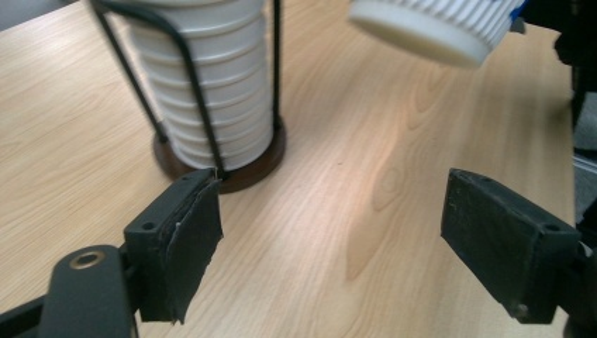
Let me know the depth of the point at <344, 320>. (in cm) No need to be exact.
18 cm
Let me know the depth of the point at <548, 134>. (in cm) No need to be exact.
28 cm
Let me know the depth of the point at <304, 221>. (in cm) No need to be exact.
22 cm
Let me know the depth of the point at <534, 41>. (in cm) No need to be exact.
39 cm
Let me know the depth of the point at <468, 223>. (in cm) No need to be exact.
9 cm
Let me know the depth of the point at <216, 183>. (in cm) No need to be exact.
10 cm
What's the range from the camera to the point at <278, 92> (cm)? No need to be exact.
23 cm
